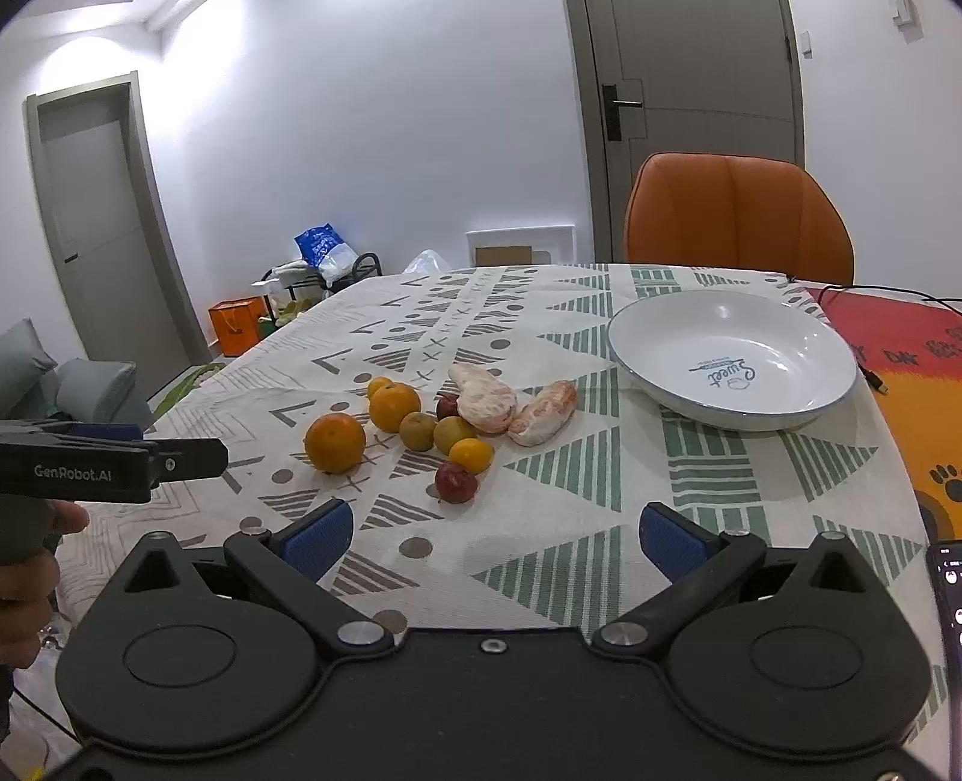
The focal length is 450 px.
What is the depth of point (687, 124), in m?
1.340
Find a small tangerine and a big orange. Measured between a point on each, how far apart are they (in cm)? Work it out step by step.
Small tangerine: at (471, 455), depth: about 27.3 cm
Big orange: at (335, 443), depth: about 28.6 cm
Offset across the image: about 9.2 cm
Depth offset = 28.6 - 27.3 = 1.3 cm
Distance = sqrt(offset across the image^2 + depth offset^2) = sqrt(9.2^2 + 1.3^2) = 9.3 cm
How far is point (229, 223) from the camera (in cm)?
210.7
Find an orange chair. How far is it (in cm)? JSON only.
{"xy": [737, 220], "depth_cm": 73.4}
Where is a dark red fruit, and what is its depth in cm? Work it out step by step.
Position in the image: (456, 482)
Opposite edges: (434, 477), (475, 492)
Apparent size = sqrt((475 - 434)^2 + (492 - 477)^2) = 44 px
Physical size: about 2.6 cm
Distance = focal length * physical size / apparent size = 450 * 2.6 / 44 = 26.6 cm
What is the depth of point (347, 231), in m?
1.973
